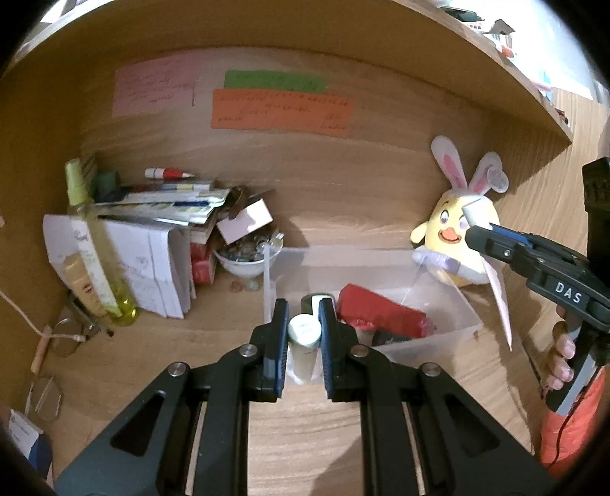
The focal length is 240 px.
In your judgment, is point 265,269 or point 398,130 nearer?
point 265,269

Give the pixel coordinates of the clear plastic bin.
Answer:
(431,339)

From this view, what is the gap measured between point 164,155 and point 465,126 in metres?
0.548

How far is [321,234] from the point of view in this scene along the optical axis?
427 mm

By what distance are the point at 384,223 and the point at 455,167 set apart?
0.592ft

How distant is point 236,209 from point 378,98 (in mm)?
277

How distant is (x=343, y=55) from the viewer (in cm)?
24.8

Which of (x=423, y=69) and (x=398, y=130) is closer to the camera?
(x=423, y=69)

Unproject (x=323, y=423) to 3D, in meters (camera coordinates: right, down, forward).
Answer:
(0.019, 0.177, 0.185)

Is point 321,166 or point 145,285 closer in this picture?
point 145,285

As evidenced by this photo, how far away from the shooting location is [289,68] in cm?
26.2

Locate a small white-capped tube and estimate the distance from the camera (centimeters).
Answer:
(304, 332), 10.4 centimeters

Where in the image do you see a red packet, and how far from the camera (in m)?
(377, 312), 0.286 m

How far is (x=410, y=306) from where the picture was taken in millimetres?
340

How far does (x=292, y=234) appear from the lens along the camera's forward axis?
0.415 meters

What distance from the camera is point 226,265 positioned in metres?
0.315

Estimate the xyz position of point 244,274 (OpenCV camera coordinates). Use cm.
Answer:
(-8.5, 4.0, 32.6)

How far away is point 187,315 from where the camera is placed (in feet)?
0.903

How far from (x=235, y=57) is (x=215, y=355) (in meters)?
0.390

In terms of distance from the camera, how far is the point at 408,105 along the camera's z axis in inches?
12.34
